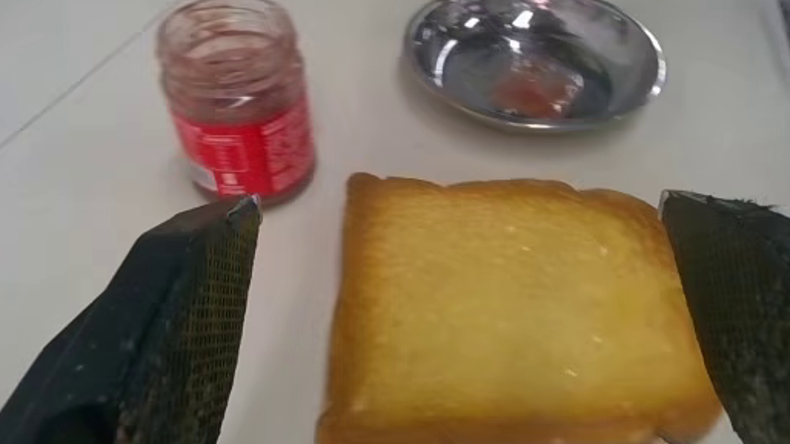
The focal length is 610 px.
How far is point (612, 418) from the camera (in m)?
0.182
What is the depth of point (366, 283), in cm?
21.5
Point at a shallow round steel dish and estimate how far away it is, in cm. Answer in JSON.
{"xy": [526, 56], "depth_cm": 34.9}
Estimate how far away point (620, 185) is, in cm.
28.1
